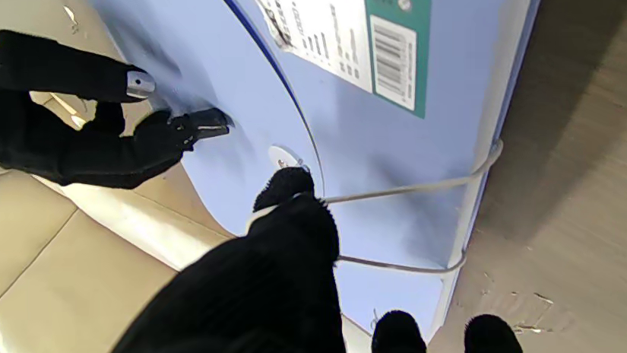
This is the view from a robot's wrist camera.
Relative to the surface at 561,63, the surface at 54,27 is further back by 13.2 in.
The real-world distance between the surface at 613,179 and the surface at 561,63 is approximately 1.8 in.
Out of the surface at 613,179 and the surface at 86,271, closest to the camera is the surface at 613,179.
